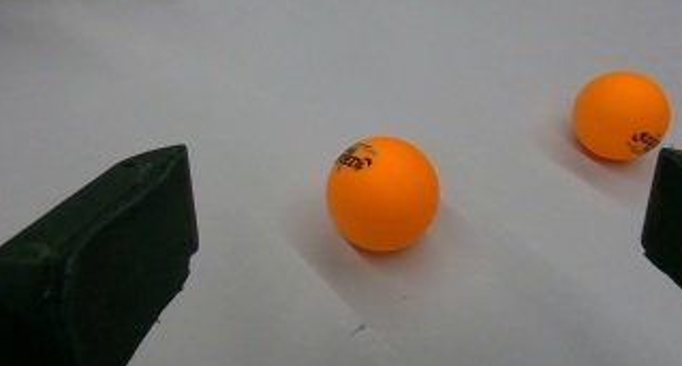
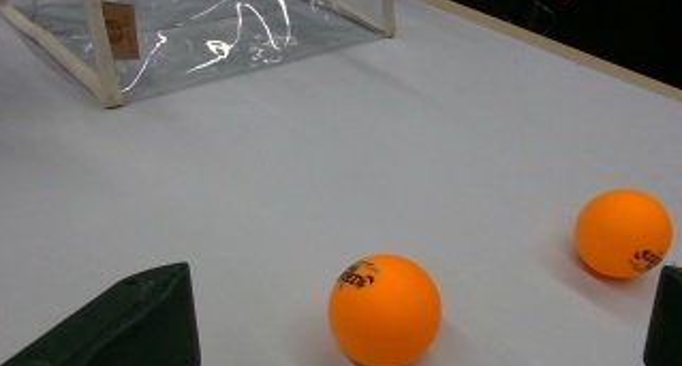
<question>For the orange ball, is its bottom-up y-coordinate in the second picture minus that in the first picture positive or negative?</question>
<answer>Negative.</answer>
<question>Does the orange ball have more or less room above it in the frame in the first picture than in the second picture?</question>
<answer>Less.</answer>
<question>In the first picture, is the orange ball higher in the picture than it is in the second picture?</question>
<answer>Yes.</answer>
